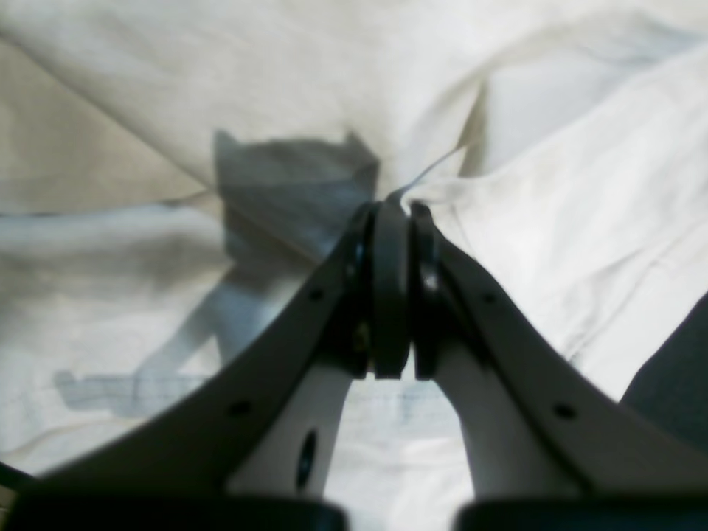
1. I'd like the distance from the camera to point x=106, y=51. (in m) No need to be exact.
0.10 m
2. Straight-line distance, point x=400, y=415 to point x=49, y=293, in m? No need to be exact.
0.11 m
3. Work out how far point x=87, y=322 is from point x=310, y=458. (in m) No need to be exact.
0.09 m
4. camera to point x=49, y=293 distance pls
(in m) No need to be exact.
0.12 m
